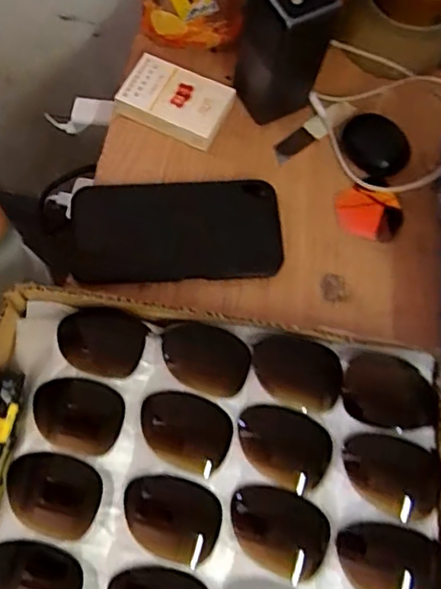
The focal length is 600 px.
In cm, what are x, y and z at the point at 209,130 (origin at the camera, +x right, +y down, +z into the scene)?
(-0.9, -13.9, 49.7)

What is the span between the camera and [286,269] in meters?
0.490

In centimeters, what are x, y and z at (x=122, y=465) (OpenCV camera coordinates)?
(-6.3, 10.6, 39.0)

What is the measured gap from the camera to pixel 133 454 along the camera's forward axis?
392mm

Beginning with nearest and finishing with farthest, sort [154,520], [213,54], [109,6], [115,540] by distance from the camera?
[115,540], [154,520], [213,54], [109,6]

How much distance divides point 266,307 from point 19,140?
1.843 feet

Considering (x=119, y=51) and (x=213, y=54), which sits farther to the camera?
(x=119, y=51)

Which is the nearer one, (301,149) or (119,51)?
(301,149)

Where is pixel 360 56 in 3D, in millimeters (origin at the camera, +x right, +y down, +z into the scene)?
(124, -210, 521)

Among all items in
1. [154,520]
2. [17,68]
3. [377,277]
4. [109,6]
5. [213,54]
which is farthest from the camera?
[17,68]

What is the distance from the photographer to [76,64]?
0.729 m

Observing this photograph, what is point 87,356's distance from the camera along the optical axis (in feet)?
1.462

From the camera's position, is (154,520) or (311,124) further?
(311,124)

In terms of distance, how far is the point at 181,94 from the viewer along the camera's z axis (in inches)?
19.73

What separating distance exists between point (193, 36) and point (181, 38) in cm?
1.2

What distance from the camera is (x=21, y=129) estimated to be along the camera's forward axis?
843 mm

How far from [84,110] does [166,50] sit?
0.100m

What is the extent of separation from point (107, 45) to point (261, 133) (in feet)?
0.945

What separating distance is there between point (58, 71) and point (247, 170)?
385 millimetres

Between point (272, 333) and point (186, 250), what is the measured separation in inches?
7.82

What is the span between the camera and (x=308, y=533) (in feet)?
1.383

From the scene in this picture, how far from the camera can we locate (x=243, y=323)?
427mm

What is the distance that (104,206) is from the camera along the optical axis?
0.584 m
